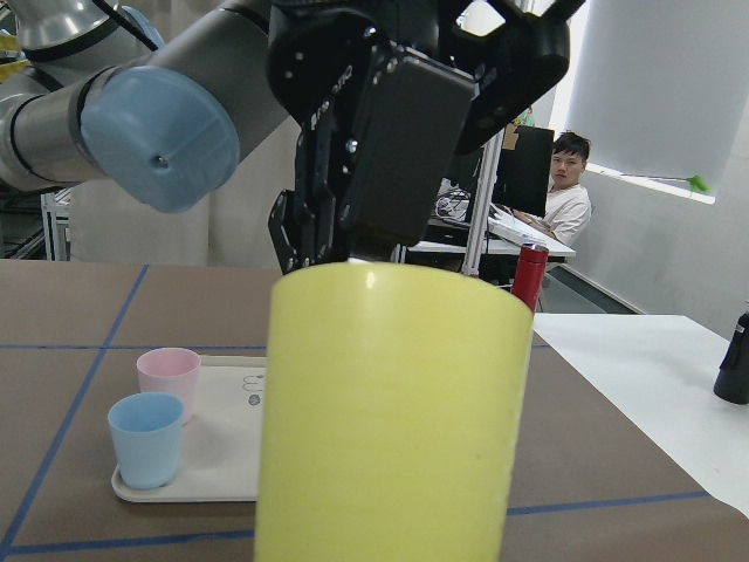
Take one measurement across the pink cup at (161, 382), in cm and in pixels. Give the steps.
Real size ≈ 7.2 cm
Edge pixels: (138, 379), (196, 387)
Size in pixels = √((196 − 138)² + (387 − 379)²) = 59 px
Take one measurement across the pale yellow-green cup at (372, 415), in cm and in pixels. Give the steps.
Real size ≈ 7.8 cm
Edge pixels: (265, 408), (517, 425)
Size in pixels = √((517 − 265)² + (425 − 408)²) = 253 px
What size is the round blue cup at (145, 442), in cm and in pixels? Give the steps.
Real size ≈ 10.4 cm
Edge pixels: (145, 392), (145, 488)
Size in pixels = 488 − 392 = 96 px
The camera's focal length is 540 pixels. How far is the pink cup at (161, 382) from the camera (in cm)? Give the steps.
Depth = focal length × real size ÷ size in pixels = 540 × 7.2 ÷ 59 = 65.9 cm
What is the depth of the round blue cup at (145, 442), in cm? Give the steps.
Depth = focal length × real size ÷ size in pixels = 540 × 10.4 ÷ 96 = 58.5 cm
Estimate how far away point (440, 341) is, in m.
0.151
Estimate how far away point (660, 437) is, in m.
0.994
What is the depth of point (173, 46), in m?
0.298
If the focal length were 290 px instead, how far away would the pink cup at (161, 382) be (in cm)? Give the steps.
Depth = focal length × real size ÷ size in pixels = 290 × 7.2 ÷ 59 = 35.4 cm
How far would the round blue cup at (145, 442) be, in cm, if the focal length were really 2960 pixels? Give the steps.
Depth = focal length × real size ÷ size in pixels = 2960 × 10.4 ÷ 96 = 320.7 cm
